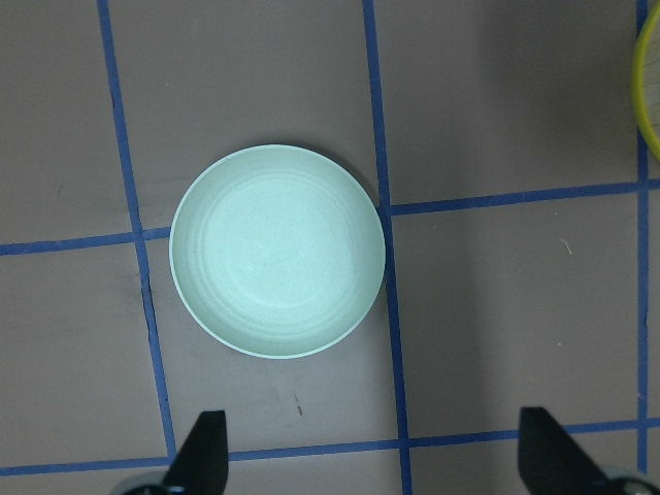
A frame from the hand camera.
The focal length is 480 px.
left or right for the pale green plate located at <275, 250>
left
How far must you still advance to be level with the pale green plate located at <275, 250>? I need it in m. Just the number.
0.311
